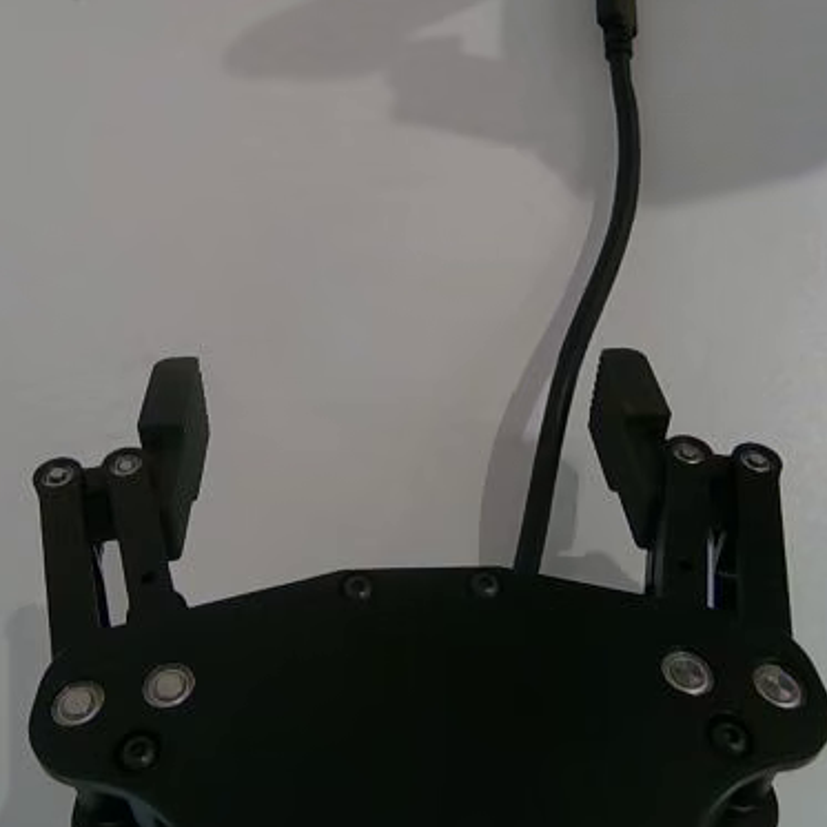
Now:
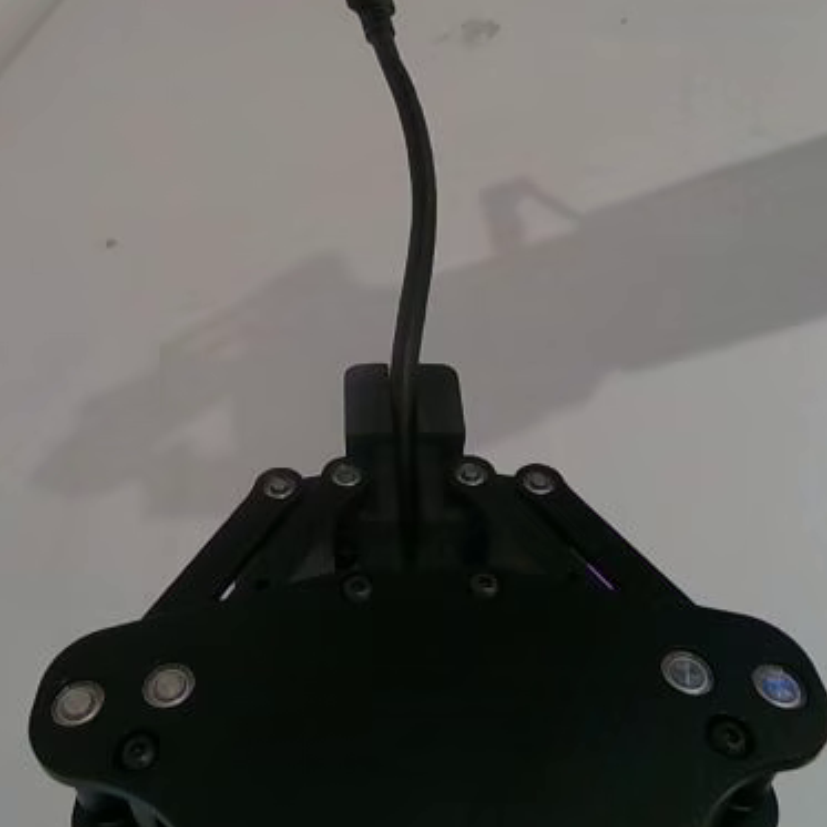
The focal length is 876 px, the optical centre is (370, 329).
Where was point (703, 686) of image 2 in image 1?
on the gripper
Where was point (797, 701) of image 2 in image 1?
on the gripper
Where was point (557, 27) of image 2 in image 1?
out of view
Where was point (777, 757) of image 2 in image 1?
on the gripper
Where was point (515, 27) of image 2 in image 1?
out of view
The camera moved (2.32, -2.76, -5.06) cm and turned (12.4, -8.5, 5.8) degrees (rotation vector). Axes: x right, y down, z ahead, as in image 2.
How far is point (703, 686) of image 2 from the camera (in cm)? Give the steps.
Same point in image 1: it moves with the camera, so can't triangulate
Depth by eye ≈ 10.4 cm
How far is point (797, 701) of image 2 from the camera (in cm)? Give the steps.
Same point in image 1: it moves with the camera, so can't triangulate
Depth by eye ≈ 10.2 cm
